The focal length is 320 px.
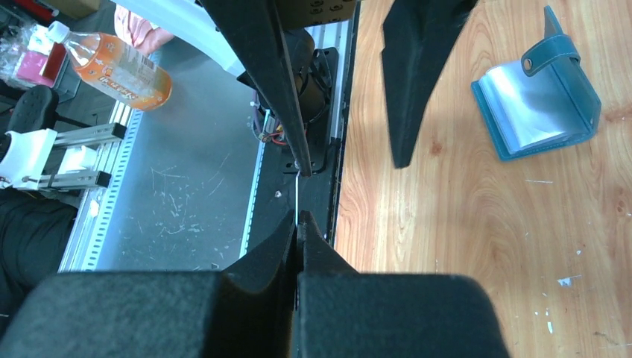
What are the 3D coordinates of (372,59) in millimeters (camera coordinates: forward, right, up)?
(454, 84, 167)

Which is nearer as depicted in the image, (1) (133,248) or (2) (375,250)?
(2) (375,250)

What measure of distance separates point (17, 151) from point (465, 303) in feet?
3.311

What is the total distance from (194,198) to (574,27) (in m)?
0.545

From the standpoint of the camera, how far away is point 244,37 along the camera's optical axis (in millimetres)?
109

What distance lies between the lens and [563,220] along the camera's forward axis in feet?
0.960

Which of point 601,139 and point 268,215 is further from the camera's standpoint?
point 268,215

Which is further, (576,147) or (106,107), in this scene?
(106,107)

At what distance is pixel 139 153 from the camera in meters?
0.640

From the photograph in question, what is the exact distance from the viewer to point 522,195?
31.4 centimetres

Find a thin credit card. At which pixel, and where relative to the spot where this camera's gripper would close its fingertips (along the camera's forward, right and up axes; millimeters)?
[296,195], offset (283, -16, -6)

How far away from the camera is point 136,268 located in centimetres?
53.3

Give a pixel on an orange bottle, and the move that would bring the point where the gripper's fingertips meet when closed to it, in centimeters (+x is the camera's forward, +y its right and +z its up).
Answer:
[120, 67], offset (41.1, -33.4, 21.3)

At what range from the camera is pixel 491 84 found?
1.119ft

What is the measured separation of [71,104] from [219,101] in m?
3.076

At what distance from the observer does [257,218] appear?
0.450 m

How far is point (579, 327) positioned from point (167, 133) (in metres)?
0.652

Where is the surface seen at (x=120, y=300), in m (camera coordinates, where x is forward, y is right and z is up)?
(0.032, -0.019, -0.012)

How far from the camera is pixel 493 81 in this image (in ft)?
1.112

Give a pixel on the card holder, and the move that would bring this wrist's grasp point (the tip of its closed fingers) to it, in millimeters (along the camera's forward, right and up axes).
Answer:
[536,104], offset (160, 224, 90)
